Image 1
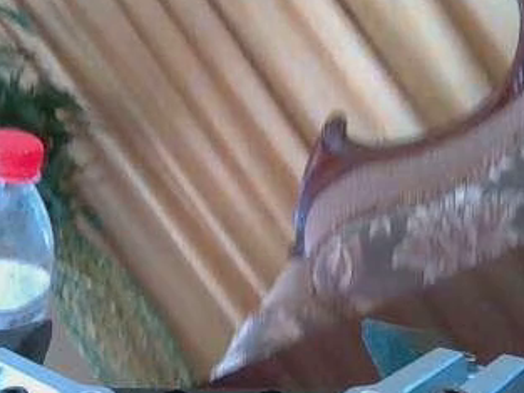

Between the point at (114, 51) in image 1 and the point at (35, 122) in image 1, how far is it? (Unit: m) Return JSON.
{"result_m": 0.69}
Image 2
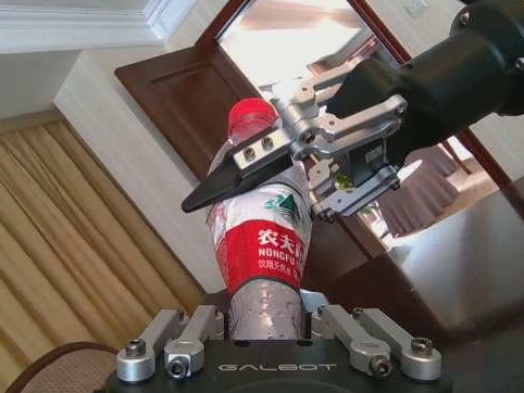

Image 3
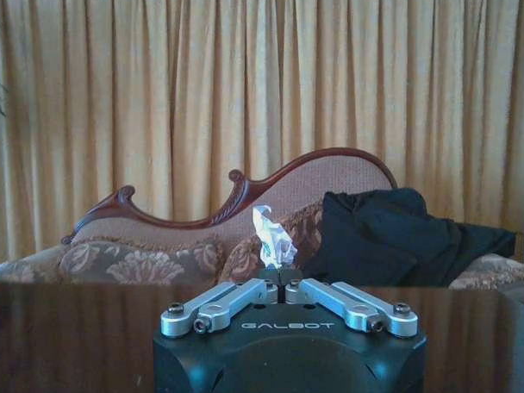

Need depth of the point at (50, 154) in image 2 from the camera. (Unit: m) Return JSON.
{"result_m": 2.79}
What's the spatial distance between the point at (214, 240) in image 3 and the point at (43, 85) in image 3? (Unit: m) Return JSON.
{"result_m": 1.67}
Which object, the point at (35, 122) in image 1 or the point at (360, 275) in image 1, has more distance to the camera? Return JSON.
{"result": "point at (35, 122) in image 1"}
